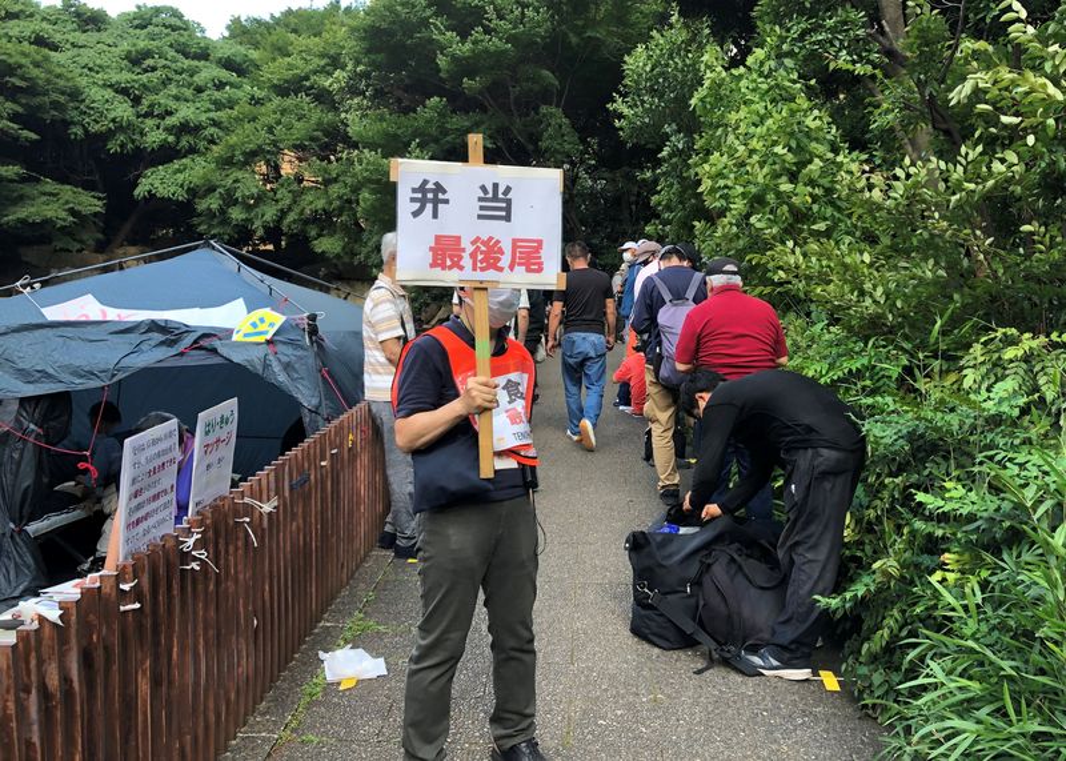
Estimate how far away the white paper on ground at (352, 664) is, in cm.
396.7
